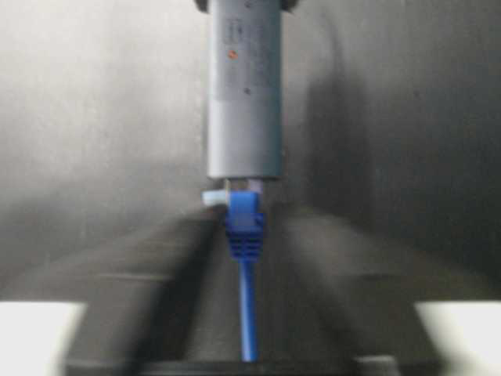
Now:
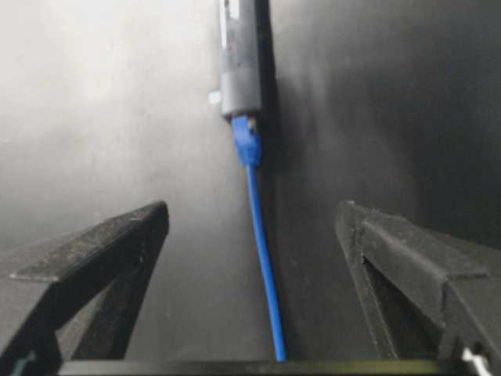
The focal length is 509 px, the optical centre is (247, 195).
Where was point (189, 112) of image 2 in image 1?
[173, 216]
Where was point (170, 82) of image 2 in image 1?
[152, 171]
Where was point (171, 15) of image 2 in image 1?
[162, 80]
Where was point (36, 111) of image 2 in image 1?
out of view
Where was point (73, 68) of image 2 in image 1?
[30, 131]
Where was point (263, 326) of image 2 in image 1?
out of view
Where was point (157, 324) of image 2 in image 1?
out of view
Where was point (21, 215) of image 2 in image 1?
out of view
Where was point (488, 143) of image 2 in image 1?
out of view
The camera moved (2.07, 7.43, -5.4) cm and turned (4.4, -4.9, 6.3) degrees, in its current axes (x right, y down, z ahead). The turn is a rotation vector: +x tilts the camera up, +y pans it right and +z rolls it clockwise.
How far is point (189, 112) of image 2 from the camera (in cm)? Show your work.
Match in image 1: (173, 216)
Lens distortion: small
Without the rotation = (173, 216) rotated by (-4.4, 4.9, -6.3) degrees = (221, 261)
Shift in y = 261 - 112 = 149 px
Pixels from centre = 261 - 195 = 66 px
Depth = (focal length · move down - pixels from centre · move ahead) / shift = (509 · 7.43 - 66 · (-5.4)) / 149 = (3781.87 - (-356.4)) / 149 = 4138.27 / 149 = 27.8 cm
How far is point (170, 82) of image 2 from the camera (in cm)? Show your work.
Match in image 1: (152, 171)
Lens distortion: small
Without the rotation = (152, 171) rotated by (-4.4, 4.9, -6.3) degrees = (196, 218)
Shift in y = 218 - 82 = 136 px
Pixels from centre = 218 - 195 = 23 px
Depth = (focal length · move down - pixels from centre · move ahead) / shift = (509 · 7.43 - 23 · (-5.4)) / 136 = (3781.87 - (-124.2)) / 136 = 3906.07 / 136 = 28.7 cm
